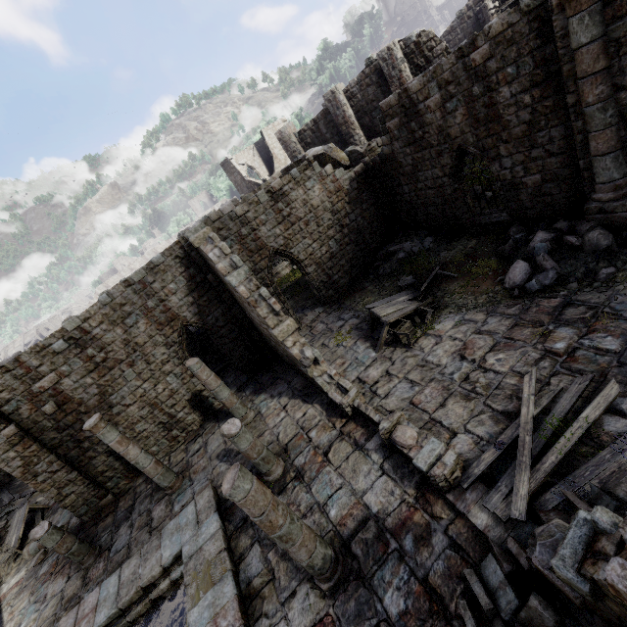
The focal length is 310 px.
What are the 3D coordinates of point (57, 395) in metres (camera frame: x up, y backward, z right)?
(-3.15, -12.06, -9.86)

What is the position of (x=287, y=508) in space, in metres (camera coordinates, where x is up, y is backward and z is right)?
(-3.59, -5.76, -0.48)

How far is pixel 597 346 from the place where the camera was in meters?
7.15

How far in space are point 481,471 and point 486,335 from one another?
14.0ft

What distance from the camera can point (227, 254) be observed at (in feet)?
32.4

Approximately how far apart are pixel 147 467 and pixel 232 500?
25.4 ft

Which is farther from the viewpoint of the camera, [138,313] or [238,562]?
[138,313]

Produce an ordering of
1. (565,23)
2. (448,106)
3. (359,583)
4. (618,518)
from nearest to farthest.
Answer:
(618,518)
(359,583)
(565,23)
(448,106)

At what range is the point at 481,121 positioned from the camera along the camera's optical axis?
413 inches

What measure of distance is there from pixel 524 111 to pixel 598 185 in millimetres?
3044

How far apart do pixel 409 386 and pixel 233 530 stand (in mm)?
6372

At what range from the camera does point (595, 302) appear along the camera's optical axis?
26.5 feet

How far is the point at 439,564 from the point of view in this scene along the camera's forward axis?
5.54 metres

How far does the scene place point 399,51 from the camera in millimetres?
18906

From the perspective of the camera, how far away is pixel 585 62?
24.1 ft

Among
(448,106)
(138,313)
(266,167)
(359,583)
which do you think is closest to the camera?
(359,583)

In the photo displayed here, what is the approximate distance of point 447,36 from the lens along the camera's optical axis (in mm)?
24719

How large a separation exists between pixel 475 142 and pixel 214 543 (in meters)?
15.0

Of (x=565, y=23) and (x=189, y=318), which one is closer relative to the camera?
(x=565, y=23)

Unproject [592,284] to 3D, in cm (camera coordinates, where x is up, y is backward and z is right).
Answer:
(79, -855, 760)

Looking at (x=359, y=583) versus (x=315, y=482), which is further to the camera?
(x=315, y=482)

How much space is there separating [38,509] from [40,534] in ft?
29.1

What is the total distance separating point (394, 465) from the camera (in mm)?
7520
